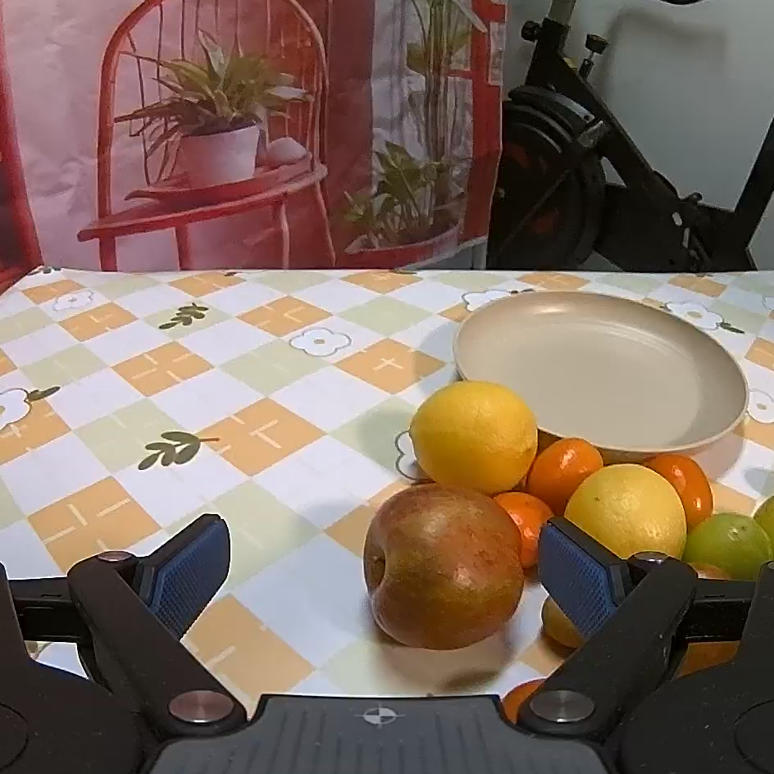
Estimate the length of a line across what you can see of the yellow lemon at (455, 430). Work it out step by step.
True size ≈ 6.1 cm
Endpoints: (412, 421), (536, 449)
Size in the image = sqrt((536 - 412)^2 + (449 - 421)^2) = 127 px
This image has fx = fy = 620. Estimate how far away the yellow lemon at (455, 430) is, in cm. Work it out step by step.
Depth = focal length * true size / size in the image = 620 * 6.1 / 127 = 29.8 cm
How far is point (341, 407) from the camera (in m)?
0.372
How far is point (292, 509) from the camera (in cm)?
29.8
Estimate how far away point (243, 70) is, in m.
0.838
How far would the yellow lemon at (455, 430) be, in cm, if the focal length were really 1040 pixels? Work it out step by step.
Depth = focal length * true size / size in the image = 1040 * 6.1 / 127 = 50.0 cm
